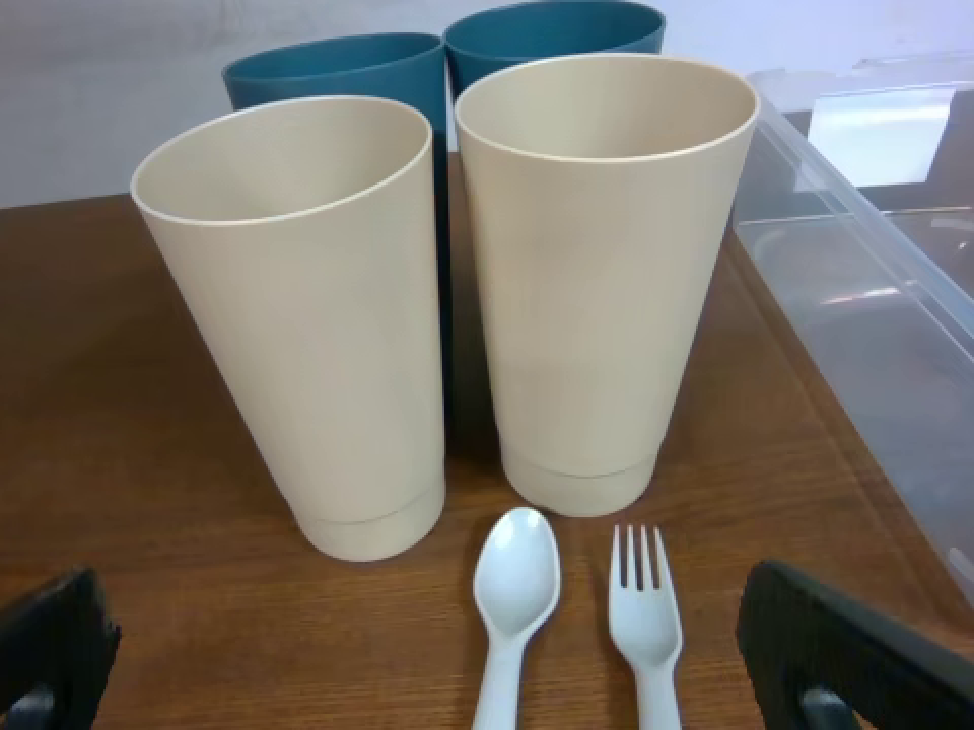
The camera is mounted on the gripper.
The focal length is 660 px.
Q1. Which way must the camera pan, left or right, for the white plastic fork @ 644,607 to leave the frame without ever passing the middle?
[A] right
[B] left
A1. B

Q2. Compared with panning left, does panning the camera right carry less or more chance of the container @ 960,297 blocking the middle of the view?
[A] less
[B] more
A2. B

